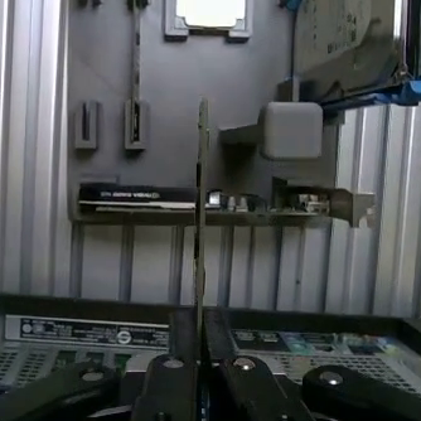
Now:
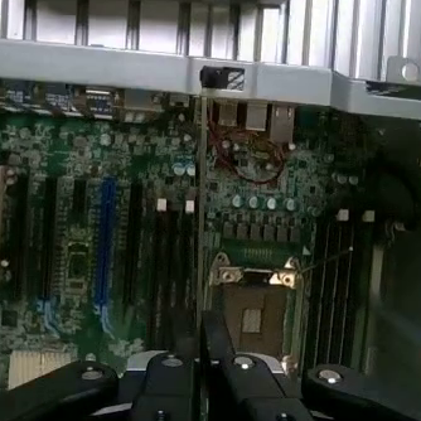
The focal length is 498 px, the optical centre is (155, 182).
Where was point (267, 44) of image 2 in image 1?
[309, 263]
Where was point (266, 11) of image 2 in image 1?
[308, 231]
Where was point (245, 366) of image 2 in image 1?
on the gripper
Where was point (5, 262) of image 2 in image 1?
out of view
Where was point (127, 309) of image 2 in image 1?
out of view
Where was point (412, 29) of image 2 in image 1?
out of view
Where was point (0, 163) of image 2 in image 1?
hidden
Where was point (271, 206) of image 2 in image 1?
out of view
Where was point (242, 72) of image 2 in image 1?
out of view
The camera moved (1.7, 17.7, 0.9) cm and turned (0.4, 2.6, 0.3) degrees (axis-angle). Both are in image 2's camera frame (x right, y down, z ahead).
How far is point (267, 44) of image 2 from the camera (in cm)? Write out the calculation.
Same point in image 1: (309, 263)
Lens distortion: small
With the camera's turn undone = (309, 263) rotated by (-0.4, -2.6, -0.3) degrees = (285, 265)
Shift in y = 265 − 44 = 221 px
Pixels from centre = 265 − 182 = 83 px
Depth = (focal length × move down − pixels from centre × move ahead) ÷ shift = (498 × 17.7 − 83 × 0.9) ÷ 221 = (8814.6 − 74.7) ÷ 221 = 8739.9 ÷ 221 = 39.5 cm
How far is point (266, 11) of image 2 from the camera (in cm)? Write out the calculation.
Same point in image 1: (308, 231)
Lens distortion: small
With the camera's turn undone = (308, 231) rotated by (-0.4, -2.6, -0.3) degrees = (284, 233)
Shift in y = 233 − 11 = 222 px
Pixels from centre = 233 − 182 = 51 px
Depth = (focal length × move down − pixels from centre × move ahead) ÷ shift = (498 × 17.7 − 51 × 0.9) ÷ 222 = (8814.6 − 45.9) ÷ 222 = 8768.7 ÷ 222 = 39.5 cm
